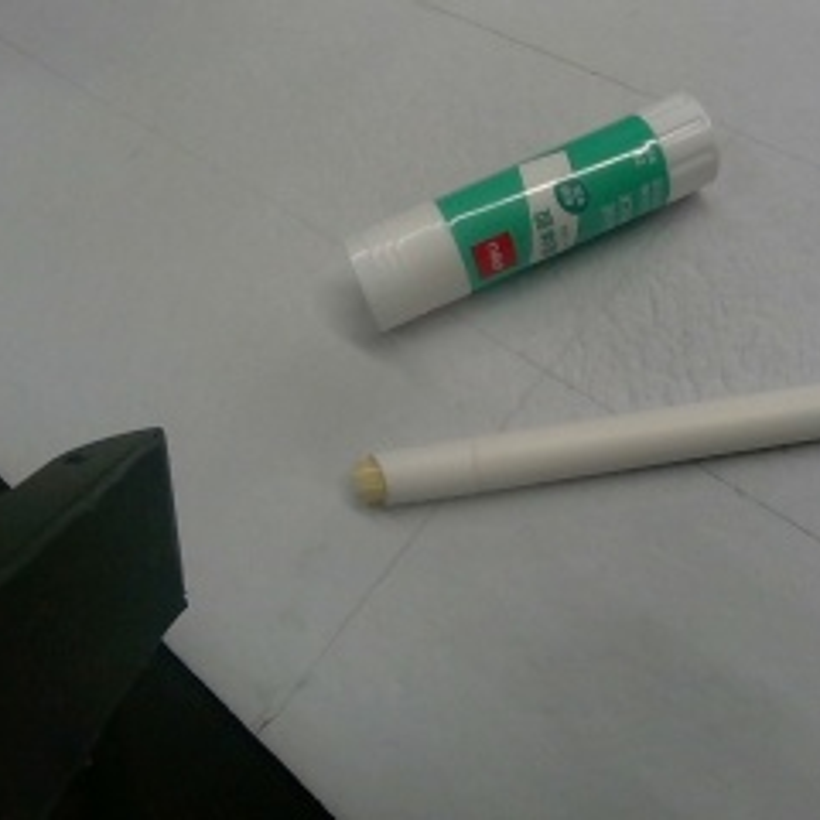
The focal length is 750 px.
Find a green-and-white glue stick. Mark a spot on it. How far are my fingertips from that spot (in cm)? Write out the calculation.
Where the fingertips would meet: pixel (525, 452), depth ≈ 11.2 cm
Green-and-white glue stick: pixel (531, 206), depth ≈ 18.3 cm
Forward = object depth - fingertip depth = 18.3 - 11.2 = 7.1 cm
Right of the fingertips ≈ 0.7 cm
Down from the fingertips ≈ -5.6 cm
Total distance = √(forward² + right² + down²) = √(7.1² + 0.7² + (-5.6)²) = 9.1 cm
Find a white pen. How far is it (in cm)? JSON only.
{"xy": [685, 428], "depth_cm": 16.9}
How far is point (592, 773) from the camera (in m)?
0.152
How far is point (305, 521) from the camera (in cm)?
18.4
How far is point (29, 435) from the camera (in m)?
0.207
